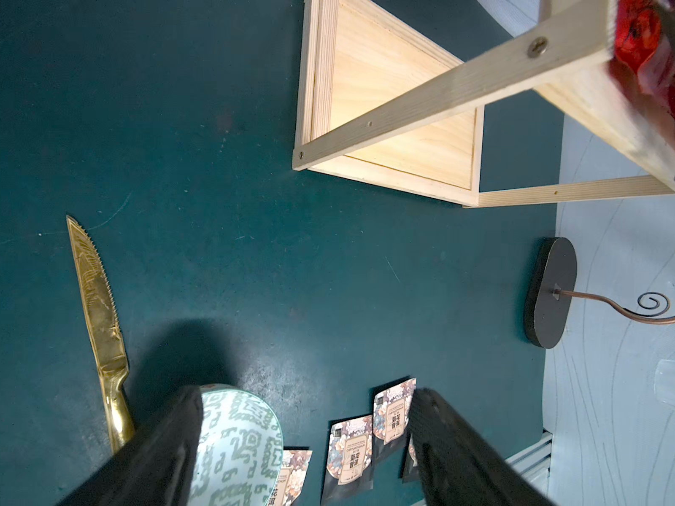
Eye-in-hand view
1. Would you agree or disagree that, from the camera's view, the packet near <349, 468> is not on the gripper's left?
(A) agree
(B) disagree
(A)
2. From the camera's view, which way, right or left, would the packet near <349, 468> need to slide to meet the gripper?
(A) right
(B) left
(B)
